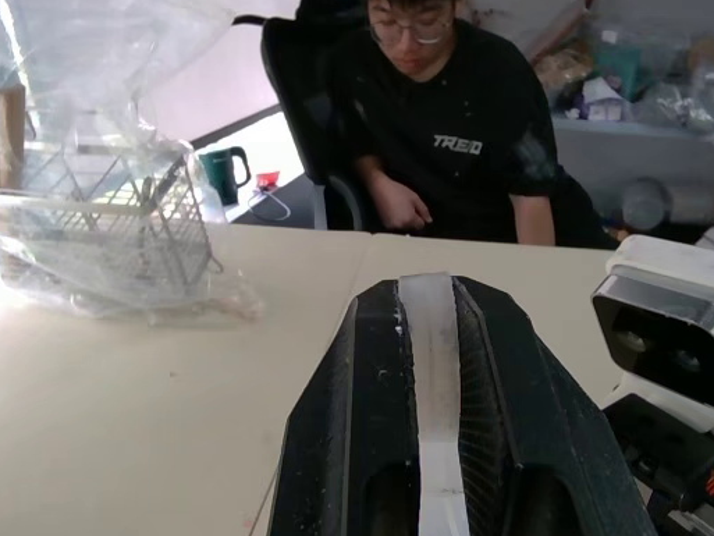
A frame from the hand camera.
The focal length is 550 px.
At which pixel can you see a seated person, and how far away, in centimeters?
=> (447, 114), 96.3 centimetres
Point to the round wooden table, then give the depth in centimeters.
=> No round wooden table in view, so I can't say.
